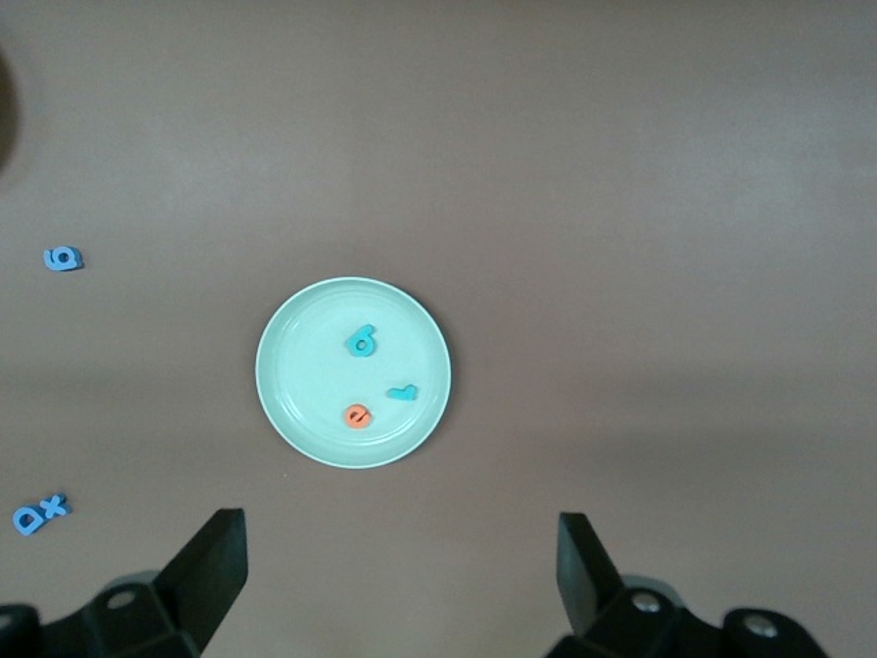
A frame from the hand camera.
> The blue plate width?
I'd say 0.198 m.
